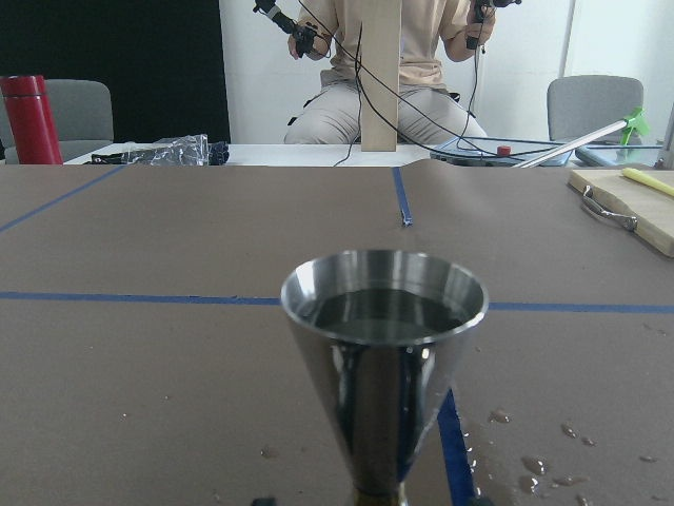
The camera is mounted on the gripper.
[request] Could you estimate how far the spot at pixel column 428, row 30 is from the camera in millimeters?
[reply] 1593
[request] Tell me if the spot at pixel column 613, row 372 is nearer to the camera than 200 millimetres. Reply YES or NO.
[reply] NO
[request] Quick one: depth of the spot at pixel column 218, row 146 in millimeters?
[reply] 1150
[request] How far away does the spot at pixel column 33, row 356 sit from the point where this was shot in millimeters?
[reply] 291
